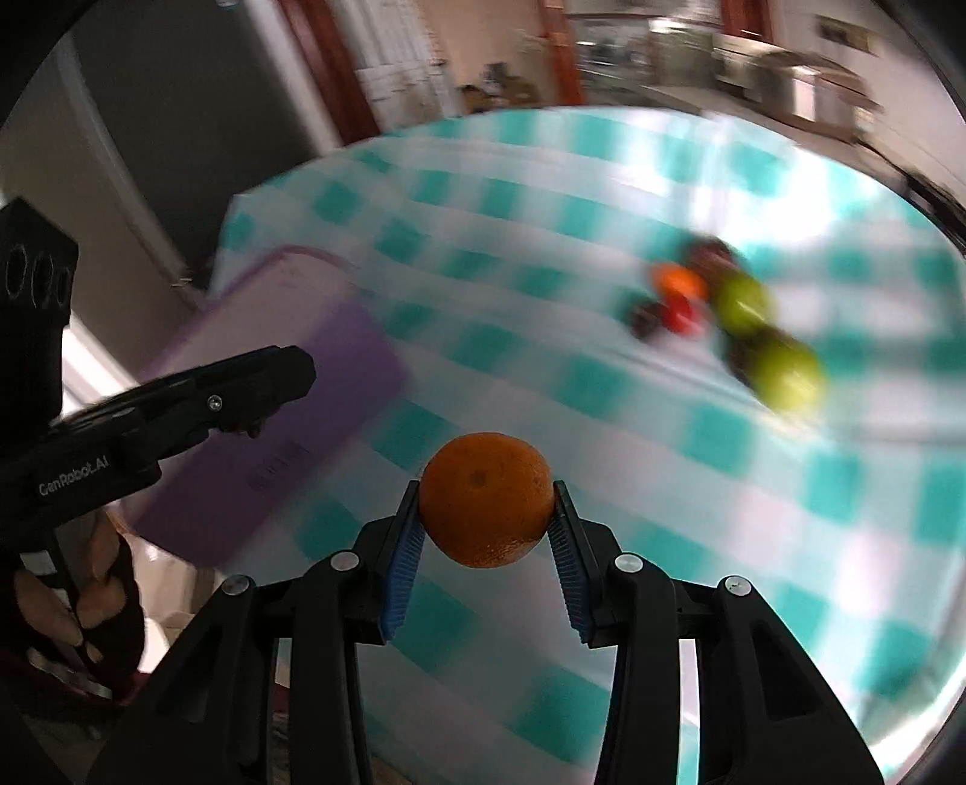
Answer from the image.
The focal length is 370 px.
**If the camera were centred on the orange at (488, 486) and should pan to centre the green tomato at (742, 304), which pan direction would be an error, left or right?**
left

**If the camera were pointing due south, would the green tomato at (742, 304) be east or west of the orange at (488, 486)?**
west

